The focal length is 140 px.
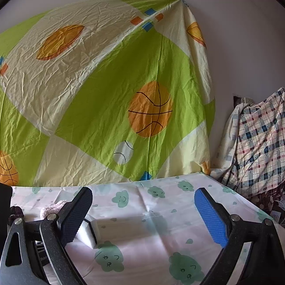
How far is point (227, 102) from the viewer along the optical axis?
18.14 inches

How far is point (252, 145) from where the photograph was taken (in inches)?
15.28

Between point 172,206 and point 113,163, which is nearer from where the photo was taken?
point 172,206

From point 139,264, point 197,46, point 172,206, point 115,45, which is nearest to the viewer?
point 139,264

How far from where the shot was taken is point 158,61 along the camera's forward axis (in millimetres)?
355

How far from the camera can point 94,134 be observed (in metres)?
0.37

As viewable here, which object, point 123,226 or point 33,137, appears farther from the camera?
point 33,137

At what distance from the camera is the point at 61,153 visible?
1.147ft

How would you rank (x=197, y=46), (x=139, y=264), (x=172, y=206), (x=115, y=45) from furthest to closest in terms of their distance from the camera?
(x=197, y=46), (x=115, y=45), (x=172, y=206), (x=139, y=264)

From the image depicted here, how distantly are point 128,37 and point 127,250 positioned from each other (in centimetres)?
50.4

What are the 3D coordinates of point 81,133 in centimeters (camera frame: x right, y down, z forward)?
(-17.2, -2.6, 35.7)

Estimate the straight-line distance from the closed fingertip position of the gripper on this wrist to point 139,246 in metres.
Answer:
0.13

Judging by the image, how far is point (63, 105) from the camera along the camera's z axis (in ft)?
1.01

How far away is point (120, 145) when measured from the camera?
0.39 metres

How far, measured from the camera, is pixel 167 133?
40.4 cm

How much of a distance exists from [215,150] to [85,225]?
49.2 centimetres

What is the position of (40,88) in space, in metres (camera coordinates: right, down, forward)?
(-0.284, -0.157, 0.276)

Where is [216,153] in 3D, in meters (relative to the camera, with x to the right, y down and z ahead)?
(0.286, 0.039, 0.463)

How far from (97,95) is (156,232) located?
35.4 centimetres

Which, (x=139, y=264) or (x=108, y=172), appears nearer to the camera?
(x=139, y=264)

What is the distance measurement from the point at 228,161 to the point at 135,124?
0.36 m

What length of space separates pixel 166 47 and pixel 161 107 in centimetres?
20.6

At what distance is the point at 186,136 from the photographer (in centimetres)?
40.8

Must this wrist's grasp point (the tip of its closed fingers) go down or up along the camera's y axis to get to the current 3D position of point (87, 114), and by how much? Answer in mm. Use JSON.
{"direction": "up", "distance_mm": 123}

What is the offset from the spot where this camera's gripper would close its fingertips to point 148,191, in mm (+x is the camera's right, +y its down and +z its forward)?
(14, 89, 223)

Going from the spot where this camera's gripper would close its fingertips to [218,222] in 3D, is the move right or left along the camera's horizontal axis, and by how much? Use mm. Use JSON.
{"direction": "right", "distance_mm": 46}

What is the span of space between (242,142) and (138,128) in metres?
0.40
